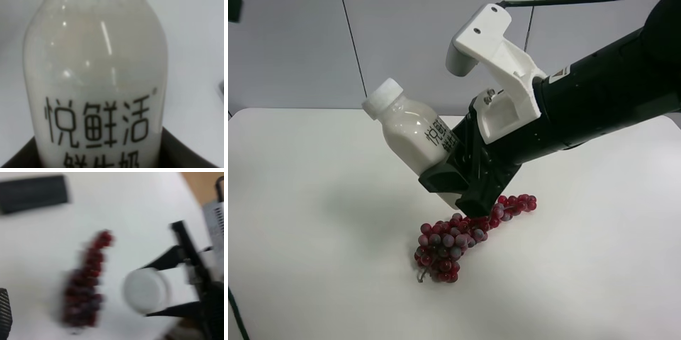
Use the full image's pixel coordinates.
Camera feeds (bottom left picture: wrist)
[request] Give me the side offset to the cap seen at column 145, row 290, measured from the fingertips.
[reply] 4.1 cm right
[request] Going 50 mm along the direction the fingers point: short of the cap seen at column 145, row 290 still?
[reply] Yes
